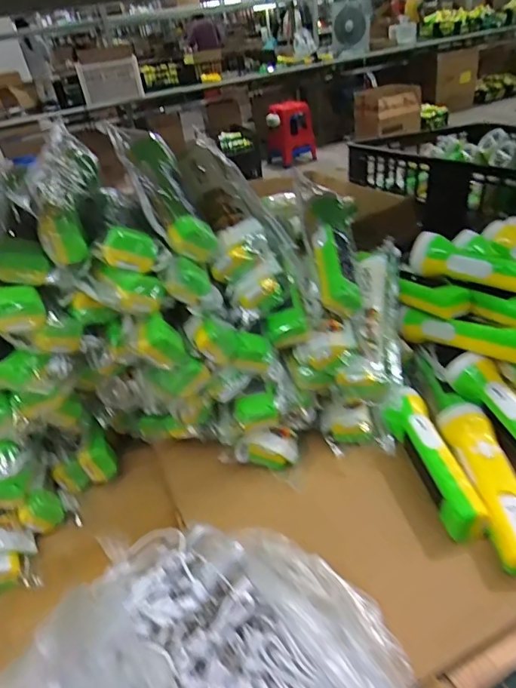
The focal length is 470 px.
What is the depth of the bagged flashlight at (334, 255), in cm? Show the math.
Endpoints: (330, 193), (341, 317)
Physical size ≈ 14.4 cm
Size in pixels = √((341 − 330)² + (317 − 193)²) = 124 px
Depth = focal length × physical size ÷ size in pixels = 470 × 14.4 ÷ 124 = 54.6 cm
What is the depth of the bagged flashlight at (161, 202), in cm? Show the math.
Endpoints: (130, 129), (199, 264)
Physical size ≈ 15.7 cm
Size in pixels = √((199 − 130)² + (264 − 129)²) = 152 px
Depth = focal length × physical size ÷ size in pixels = 470 × 15.7 ÷ 152 = 48.5 cm
